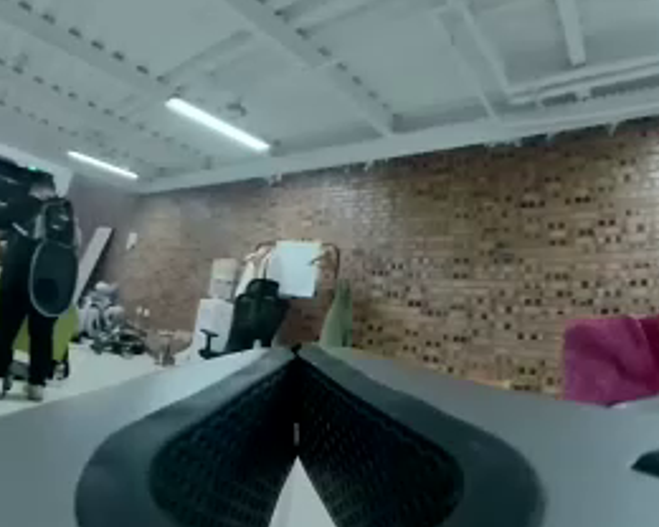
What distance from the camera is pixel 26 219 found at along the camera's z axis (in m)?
2.052

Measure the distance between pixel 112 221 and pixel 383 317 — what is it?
6.350 m

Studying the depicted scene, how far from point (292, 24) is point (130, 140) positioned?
3816 millimetres

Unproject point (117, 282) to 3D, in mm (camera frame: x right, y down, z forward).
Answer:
(-3890, 505, 6636)

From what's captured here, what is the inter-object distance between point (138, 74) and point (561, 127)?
387.6 cm

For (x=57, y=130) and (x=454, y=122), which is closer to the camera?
(x=454, y=122)

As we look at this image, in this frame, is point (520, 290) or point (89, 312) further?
point (89, 312)

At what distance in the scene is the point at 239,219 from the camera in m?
4.838

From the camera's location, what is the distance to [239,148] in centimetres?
492.2

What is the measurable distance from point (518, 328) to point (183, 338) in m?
3.593

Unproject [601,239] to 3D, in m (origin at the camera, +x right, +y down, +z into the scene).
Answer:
(1.935, -0.078, 2.501)

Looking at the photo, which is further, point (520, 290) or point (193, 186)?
point (193, 186)

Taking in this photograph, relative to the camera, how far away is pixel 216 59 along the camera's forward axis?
290.6cm

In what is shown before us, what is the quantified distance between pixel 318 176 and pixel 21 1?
3.434 m

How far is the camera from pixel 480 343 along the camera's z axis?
2.946m

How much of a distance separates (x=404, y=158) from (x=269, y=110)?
4.952 feet

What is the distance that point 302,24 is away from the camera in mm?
2372

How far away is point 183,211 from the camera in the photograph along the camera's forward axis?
18.624ft

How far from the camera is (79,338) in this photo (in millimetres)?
4487

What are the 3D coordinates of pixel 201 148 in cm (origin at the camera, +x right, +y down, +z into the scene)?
(-188.8, -165.3, 524.8)

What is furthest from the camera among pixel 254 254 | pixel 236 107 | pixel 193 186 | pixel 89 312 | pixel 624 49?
pixel 193 186

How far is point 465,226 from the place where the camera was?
313.4 cm

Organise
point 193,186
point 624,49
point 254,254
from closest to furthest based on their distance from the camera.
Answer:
point 624,49
point 254,254
point 193,186
